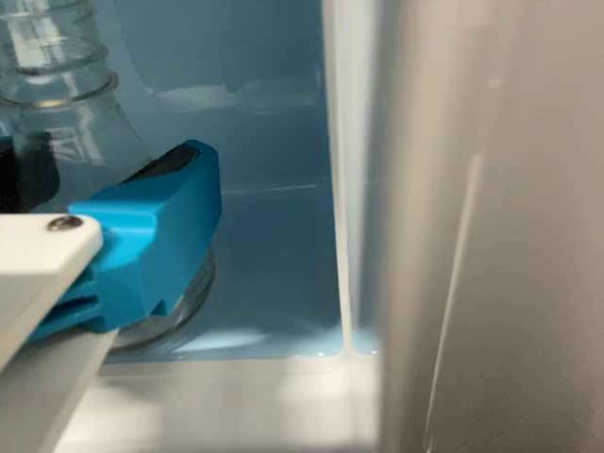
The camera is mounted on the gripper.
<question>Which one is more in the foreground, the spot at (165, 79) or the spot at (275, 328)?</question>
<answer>I'd say the spot at (275, 328).</answer>
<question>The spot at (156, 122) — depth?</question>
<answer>24.8cm from the camera.</answer>
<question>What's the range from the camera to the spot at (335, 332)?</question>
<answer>Around 19.5cm.</answer>
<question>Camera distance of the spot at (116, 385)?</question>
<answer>17.8cm, roughly.</answer>
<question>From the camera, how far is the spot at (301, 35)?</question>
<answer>It's roughly 21.0cm from the lens.</answer>
